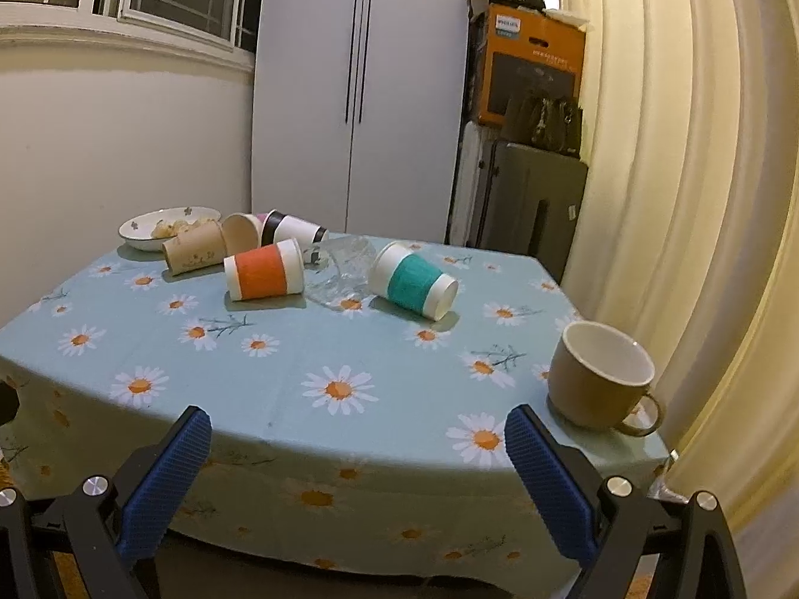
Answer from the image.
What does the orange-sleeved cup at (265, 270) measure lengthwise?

4in

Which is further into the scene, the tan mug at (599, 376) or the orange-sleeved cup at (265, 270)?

the orange-sleeved cup

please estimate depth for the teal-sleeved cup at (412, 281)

16in

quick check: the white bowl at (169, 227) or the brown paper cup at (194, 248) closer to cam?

the brown paper cup

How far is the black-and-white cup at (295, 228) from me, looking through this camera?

21in

